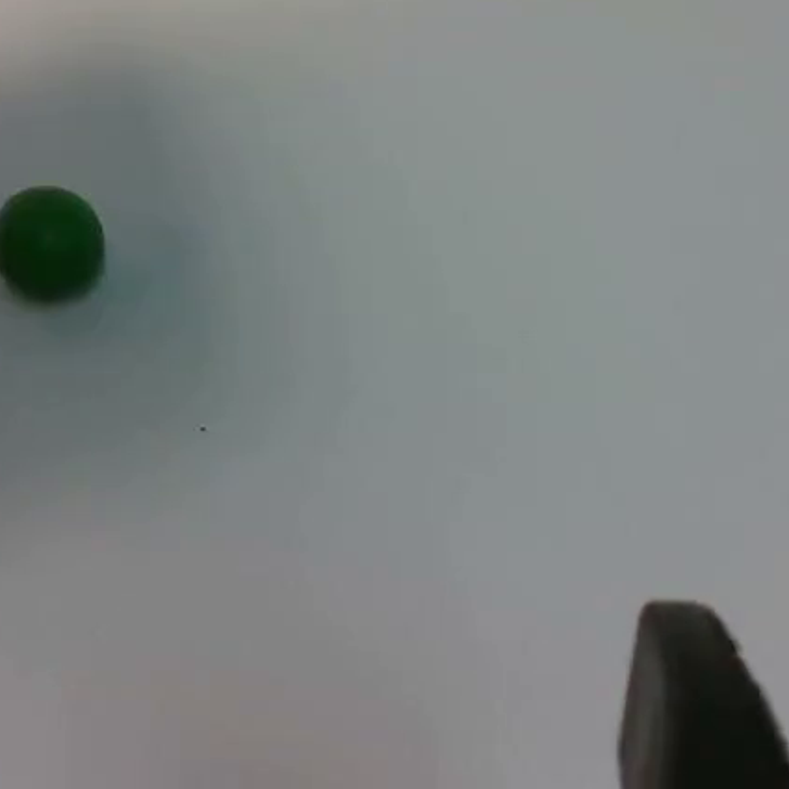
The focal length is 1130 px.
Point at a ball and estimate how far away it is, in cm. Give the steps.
Pixel: (45, 240)
Edges: (48, 186), (48, 303)
Size in the image = 303 - 186 = 117 px
True size: about 4.7 cm
Distance = focal length * true size / size in the image = 1130 * 4.7 / 117 = 45.4 cm
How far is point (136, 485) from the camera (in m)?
0.424
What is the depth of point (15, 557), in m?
0.412
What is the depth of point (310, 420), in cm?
43.5
